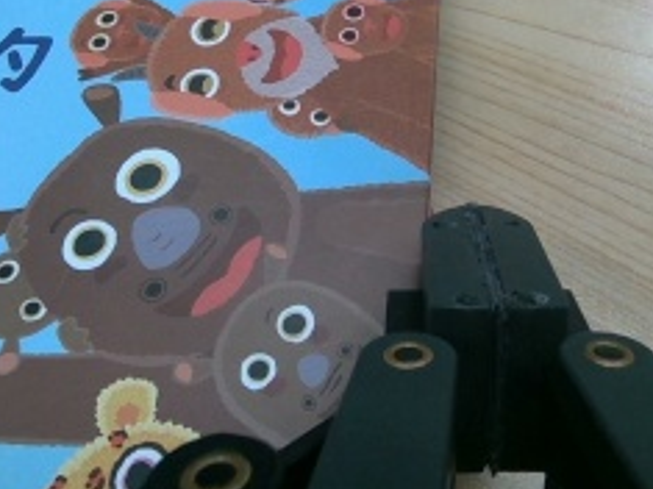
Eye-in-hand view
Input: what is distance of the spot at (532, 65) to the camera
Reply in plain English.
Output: From where the picture was taken, the spot at (532, 65) is about 5.8in away.
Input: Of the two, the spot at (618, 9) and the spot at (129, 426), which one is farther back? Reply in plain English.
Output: Between the spot at (129, 426) and the spot at (618, 9), the one that lies farther from the camera is the spot at (618, 9).
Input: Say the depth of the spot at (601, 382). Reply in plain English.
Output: The camera sees the spot at (601, 382) at a depth of 2.4in.
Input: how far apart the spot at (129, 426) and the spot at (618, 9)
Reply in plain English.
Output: Measured in 3D, the distance from the spot at (129, 426) to the spot at (618, 9) is 6.0in.
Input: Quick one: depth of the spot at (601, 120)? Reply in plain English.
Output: The depth of the spot at (601, 120) is 5.4in.
